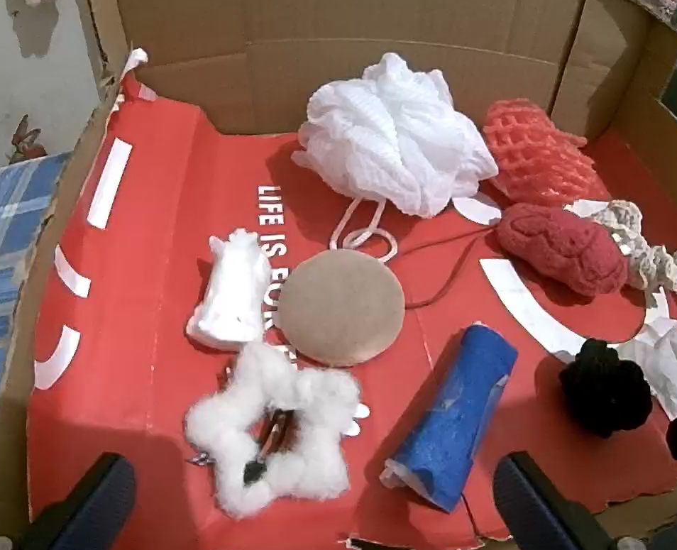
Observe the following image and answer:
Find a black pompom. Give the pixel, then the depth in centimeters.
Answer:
(604,389), 15.0 centimeters

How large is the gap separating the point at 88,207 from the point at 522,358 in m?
0.204

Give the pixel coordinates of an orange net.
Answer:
[540, 152]

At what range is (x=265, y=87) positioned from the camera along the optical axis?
0.250 meters

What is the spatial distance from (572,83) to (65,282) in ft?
1.076

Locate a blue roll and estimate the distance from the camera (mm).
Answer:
(455, 414), 145 mm

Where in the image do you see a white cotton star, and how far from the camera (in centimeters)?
(277, 443), 14.5 centimeters

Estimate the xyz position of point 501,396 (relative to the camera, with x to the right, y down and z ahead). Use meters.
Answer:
(0.070, 0.050, 0.171)

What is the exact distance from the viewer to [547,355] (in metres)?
0.185

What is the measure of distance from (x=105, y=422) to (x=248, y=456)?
0.174ft

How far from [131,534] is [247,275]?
0.358 ft

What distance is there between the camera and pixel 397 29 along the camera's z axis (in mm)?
230

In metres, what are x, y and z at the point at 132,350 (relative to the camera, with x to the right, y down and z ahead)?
(-0.079, 0.027, 0.152)

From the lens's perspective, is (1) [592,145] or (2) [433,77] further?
(1) [592,145]

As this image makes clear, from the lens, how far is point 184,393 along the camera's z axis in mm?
157

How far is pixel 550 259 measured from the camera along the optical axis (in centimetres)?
19.9

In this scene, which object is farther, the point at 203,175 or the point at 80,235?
the point at 203,175

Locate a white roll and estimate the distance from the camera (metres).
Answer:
(231, 294), 0.168 metres

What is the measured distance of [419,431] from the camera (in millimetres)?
142

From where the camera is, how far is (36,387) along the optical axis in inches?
4.26

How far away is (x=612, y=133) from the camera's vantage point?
29.1cm

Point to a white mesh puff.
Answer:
(398, 130)

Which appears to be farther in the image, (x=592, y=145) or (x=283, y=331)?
(x=592, y=145)
